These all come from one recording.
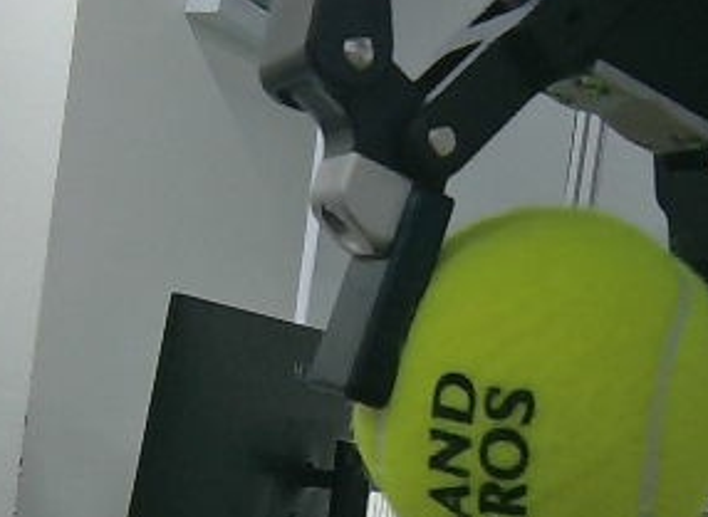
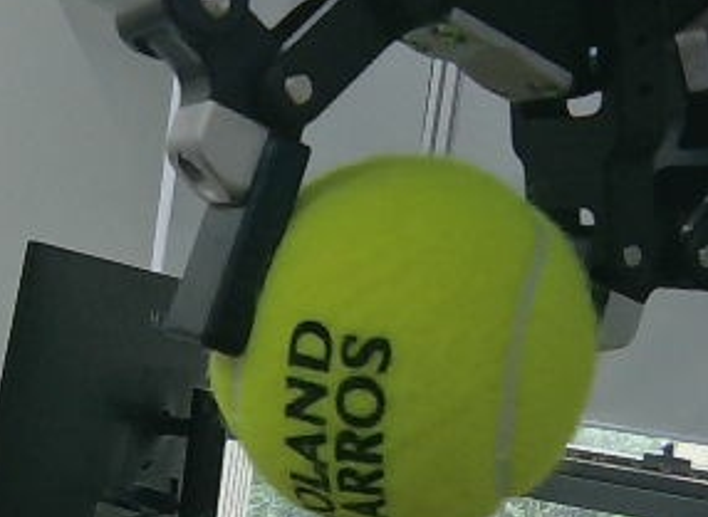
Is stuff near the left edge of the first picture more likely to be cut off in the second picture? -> Yes
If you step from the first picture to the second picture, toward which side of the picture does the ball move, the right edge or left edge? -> Left edge
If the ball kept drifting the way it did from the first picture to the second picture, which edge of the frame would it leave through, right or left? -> Left
